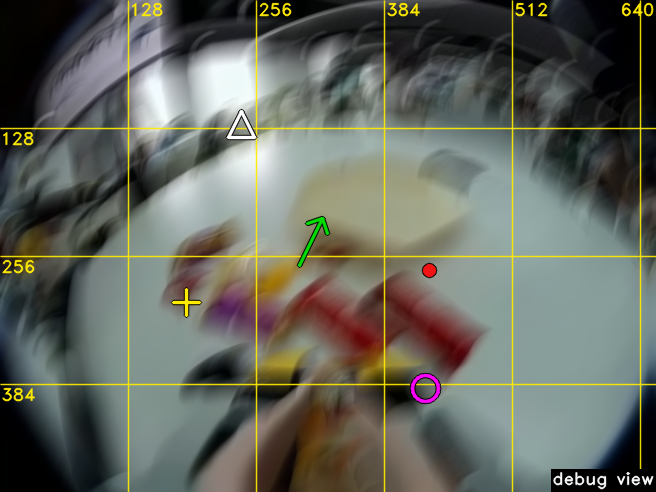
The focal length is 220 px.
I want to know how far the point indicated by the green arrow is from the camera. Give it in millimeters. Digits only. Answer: 259
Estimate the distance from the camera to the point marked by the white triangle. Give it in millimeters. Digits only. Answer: 3621
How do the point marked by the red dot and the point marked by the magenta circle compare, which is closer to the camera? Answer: point marked by the magenta circle
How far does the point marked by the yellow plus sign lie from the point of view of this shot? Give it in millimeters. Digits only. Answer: 184
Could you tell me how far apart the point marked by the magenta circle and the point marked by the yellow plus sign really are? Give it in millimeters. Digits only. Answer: 229
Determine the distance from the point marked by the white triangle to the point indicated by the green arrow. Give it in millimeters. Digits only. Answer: 4663
